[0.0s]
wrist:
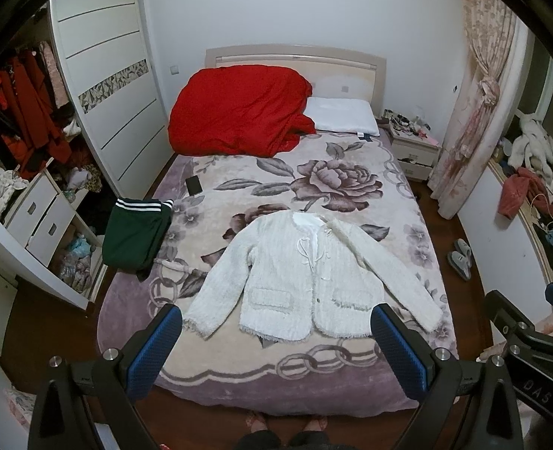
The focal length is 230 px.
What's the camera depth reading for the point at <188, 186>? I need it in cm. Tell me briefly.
109.7cm.

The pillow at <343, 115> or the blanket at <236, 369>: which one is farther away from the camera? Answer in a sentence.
The pillow, it's more distant.

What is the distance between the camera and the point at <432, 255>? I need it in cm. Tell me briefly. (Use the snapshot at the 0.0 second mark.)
Maybe 86.4cm.

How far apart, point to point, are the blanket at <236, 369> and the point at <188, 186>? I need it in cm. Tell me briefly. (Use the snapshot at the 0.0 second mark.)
87.4cm or so.

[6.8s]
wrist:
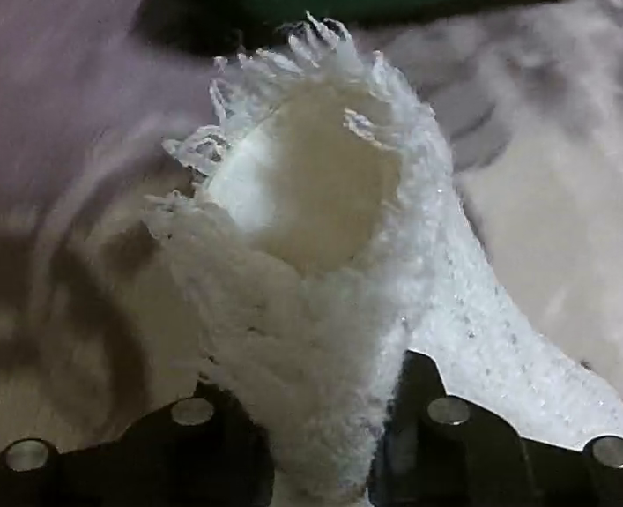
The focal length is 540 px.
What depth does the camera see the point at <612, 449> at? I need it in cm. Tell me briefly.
About 7.3cm.

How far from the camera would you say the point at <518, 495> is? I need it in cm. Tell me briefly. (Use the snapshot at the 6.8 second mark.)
Close to 6.6cm.

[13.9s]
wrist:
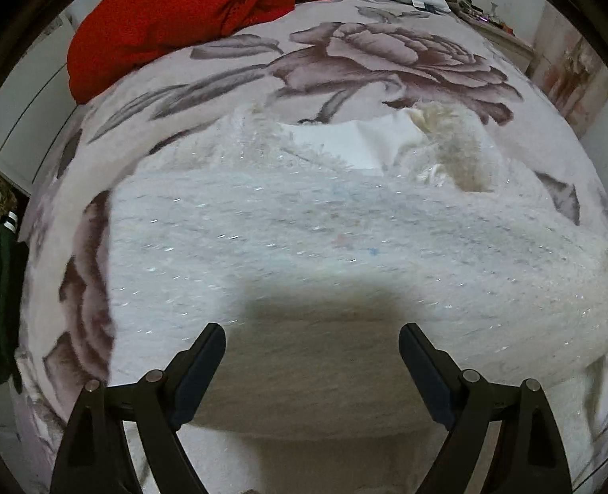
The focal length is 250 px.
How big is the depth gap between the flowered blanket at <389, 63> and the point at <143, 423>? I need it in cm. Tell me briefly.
Roughly 24.4cm farther from the camera.

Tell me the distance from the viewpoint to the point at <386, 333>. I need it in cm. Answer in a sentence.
It's about 15.4cm away.

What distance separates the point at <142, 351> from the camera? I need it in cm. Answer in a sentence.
It's about 15.7cm away.

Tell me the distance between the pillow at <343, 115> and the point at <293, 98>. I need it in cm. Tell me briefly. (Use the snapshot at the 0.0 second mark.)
Straight line: 37.8cm.

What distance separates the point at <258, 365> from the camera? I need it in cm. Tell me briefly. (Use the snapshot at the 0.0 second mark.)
Depth: 61.1cm.

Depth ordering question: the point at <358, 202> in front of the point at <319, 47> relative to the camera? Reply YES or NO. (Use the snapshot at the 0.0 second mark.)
YES

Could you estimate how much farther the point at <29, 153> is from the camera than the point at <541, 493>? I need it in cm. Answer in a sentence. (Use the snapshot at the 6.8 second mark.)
I'd say 13.0cm.

